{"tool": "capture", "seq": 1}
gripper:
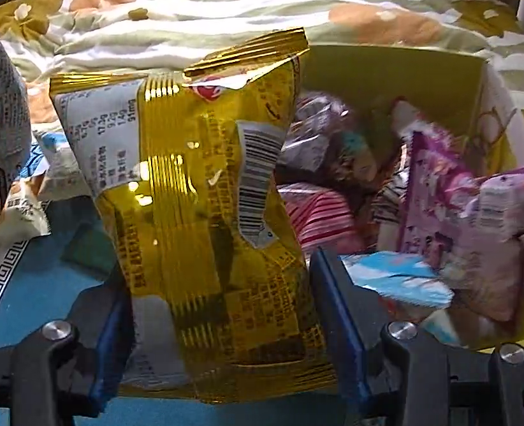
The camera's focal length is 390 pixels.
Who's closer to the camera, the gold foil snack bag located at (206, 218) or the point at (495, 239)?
the gold foil snack bag located at (206, 218)
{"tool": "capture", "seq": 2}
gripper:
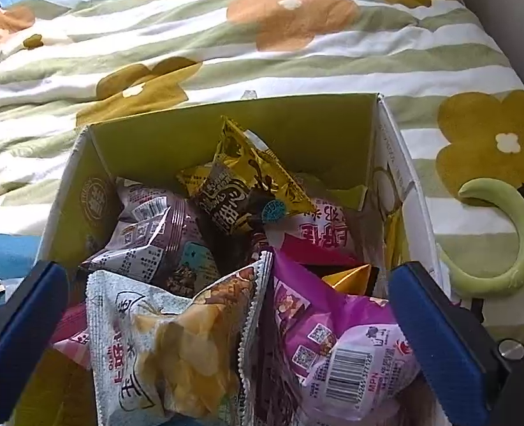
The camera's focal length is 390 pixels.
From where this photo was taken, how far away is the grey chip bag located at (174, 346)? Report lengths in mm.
roughly 174 mm
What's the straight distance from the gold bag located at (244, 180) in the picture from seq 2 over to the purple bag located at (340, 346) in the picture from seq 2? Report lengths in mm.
roughly 137 mm
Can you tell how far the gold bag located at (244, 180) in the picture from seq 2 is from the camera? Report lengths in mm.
roughly 271 mm
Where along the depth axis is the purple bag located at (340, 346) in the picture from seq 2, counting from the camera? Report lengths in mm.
roughly 176 mm
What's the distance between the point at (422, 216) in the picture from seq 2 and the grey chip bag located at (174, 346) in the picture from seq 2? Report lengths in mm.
roughly 155 mm
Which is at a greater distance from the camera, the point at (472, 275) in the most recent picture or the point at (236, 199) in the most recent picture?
the point at (472, 275) in the most recent picture
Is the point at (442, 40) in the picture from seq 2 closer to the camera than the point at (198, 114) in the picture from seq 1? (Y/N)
N
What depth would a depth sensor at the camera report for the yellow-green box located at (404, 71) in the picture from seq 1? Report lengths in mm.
roughly 374 mm
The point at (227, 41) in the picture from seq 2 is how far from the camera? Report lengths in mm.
roughly 779 mm
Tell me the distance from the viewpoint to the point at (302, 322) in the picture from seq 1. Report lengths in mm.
roughly 108 mm
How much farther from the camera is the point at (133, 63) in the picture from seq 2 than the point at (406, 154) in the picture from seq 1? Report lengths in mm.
462 mm
